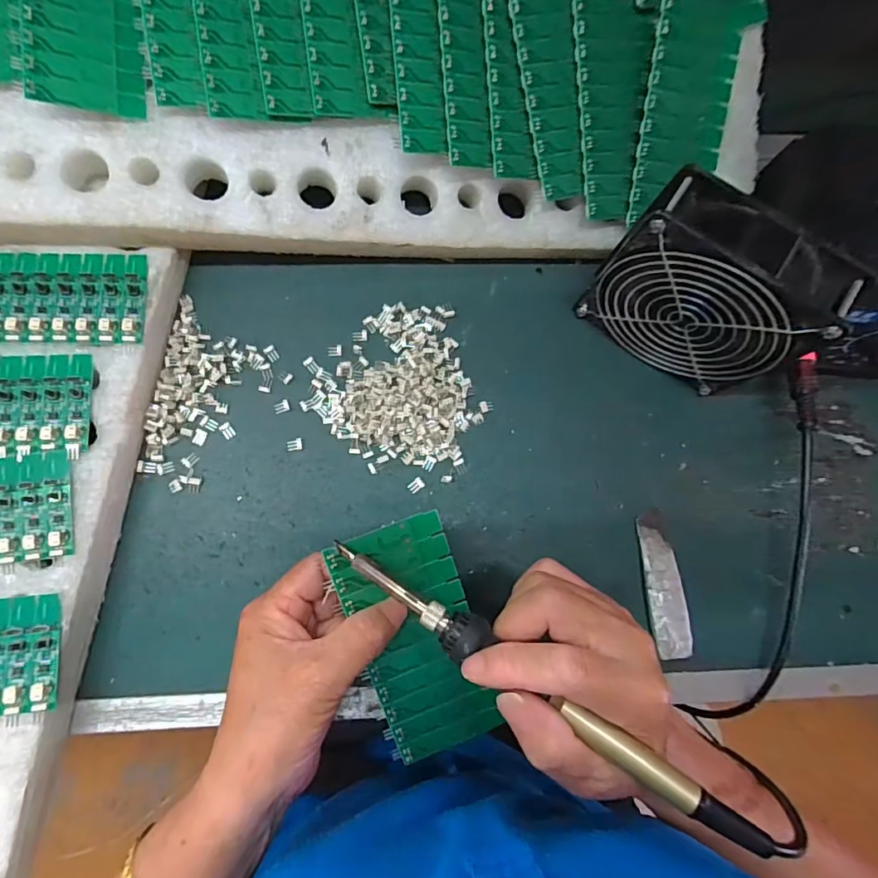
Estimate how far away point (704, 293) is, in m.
0.299
